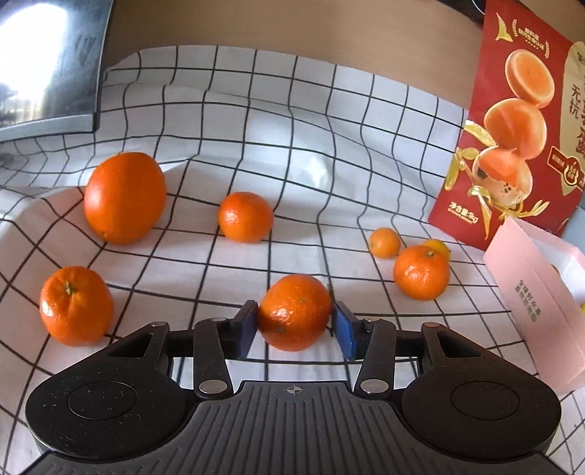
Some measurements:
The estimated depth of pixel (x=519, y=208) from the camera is 24.6 centimetres.
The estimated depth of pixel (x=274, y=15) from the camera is 23.1 centimetres.
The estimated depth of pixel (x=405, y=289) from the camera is 19.5 centimetres.
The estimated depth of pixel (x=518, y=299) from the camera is 19.9 centimetres.
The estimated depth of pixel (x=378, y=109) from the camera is 29.3 centimetres.
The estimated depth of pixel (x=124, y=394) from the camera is 4.9 centimetres.
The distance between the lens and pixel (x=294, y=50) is 25.8 centimetres.
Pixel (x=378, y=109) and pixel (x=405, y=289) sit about 22.1 centimetres from each other.
